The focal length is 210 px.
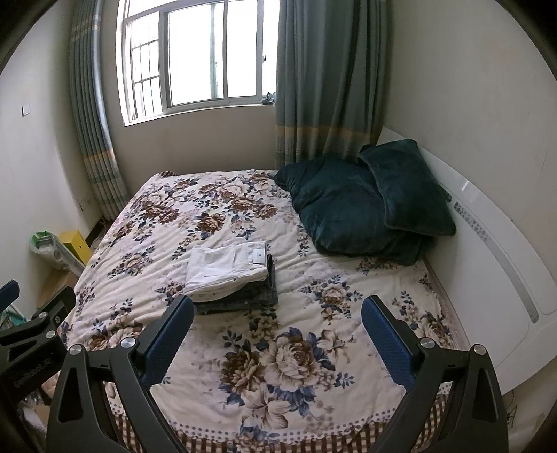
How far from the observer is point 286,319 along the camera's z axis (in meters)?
0.705

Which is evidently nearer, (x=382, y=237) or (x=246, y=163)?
(x=382, y=237)

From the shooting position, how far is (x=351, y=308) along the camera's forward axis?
0.736m

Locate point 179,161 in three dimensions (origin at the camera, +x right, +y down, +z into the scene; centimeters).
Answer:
(-90.3, -66.8, 172.7)

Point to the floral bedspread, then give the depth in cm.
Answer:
(296,348), 61.7 cm

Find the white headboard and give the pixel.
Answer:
(487, 251)

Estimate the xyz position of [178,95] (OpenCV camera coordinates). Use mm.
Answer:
(-885, -1230, 1449)

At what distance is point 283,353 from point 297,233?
59.5cm

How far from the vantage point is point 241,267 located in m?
0.673

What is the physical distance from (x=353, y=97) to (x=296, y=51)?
561 millimetres

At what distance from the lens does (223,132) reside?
160.6 centimetres

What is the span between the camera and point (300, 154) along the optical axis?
5.434 ft

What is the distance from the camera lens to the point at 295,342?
63.4 centimetres

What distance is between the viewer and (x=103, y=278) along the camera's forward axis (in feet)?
2.469

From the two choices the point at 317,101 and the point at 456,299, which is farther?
the point at 317,101

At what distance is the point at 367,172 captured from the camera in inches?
42.07

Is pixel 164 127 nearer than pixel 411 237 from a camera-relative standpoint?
No

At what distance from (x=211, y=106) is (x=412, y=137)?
159.2 cm

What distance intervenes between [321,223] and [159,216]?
905 mm
